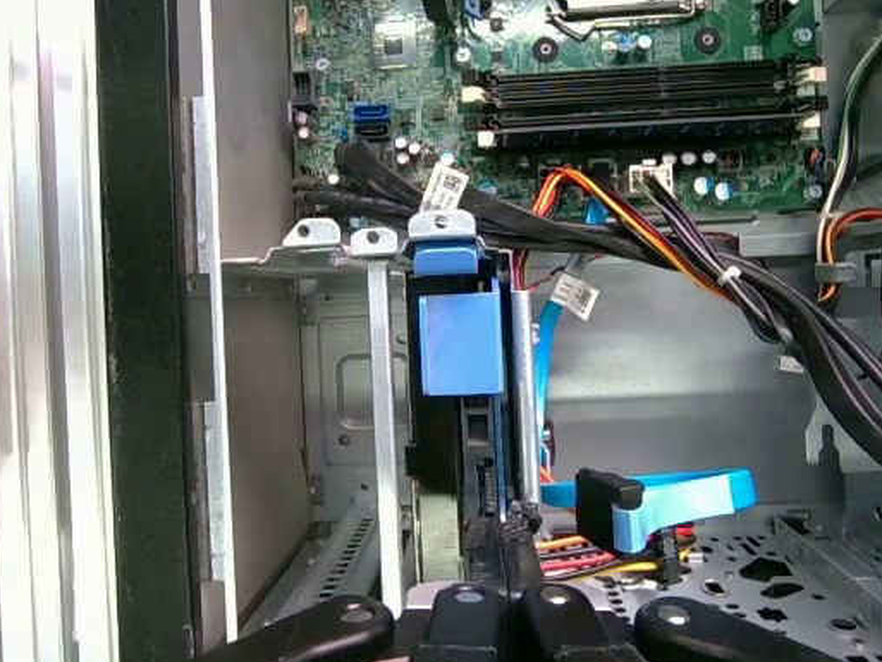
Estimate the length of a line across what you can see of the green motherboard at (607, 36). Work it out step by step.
Real size ≈ 24.2 cm
Opposite edges: (293, 36), (815, 36)
Size in the image = 815 - 293 = 522 px
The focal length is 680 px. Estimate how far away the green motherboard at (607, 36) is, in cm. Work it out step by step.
Distance from the camera = focal length × real size / size in the image = 680 × 24.2 / 522 = 31.5 cm
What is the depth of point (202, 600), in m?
0.166
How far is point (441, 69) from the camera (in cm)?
31.9
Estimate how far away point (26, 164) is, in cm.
34.7
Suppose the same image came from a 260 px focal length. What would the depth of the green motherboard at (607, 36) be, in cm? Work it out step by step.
Distance from the camera = focal length × real size / size in the image = 260 × 24.2 / 522 = 12.1 cm
